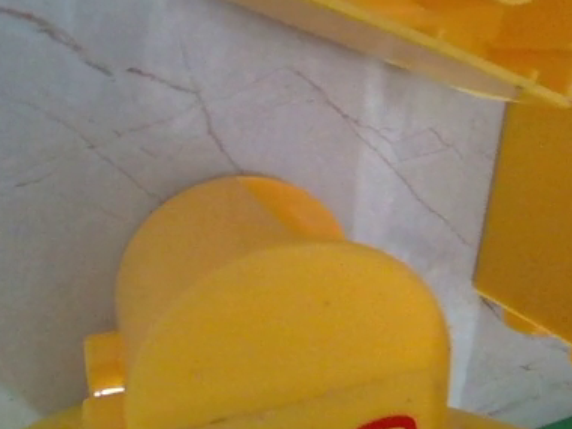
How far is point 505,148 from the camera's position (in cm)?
10.7

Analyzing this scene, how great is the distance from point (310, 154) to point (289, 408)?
0.04 m

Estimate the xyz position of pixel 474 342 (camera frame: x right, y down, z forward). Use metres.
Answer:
(0.038, 0.026, 0.119)

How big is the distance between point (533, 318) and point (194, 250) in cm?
6.3

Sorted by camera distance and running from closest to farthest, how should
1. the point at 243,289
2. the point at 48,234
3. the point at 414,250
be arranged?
1. the point at 243,289
2. the point at 48,234
3. the point at 414,250

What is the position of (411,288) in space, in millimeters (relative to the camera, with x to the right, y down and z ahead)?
(14, 8, 67)

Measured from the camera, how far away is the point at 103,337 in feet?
0.27

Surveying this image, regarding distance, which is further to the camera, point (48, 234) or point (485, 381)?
point (485, 381)

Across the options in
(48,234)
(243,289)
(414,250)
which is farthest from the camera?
(414,250)

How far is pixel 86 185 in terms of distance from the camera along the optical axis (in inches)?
3.25

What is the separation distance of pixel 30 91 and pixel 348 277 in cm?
4.8

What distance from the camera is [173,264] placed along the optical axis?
0.223 feet

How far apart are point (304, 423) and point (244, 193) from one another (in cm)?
3.2

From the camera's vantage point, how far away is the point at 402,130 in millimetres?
100

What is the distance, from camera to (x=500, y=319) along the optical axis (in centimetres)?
12.0

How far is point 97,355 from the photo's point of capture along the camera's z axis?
0.08m

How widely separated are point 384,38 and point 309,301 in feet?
0.12

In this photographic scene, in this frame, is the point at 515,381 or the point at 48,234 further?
the point at 515,381

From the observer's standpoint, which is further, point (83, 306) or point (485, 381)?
point (485, 381)

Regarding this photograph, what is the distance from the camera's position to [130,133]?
0.272ft

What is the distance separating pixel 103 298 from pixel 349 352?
0.134 feet

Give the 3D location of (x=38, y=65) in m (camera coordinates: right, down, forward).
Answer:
(-0.032, -0.020, 0.076)

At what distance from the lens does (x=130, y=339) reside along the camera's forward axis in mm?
66
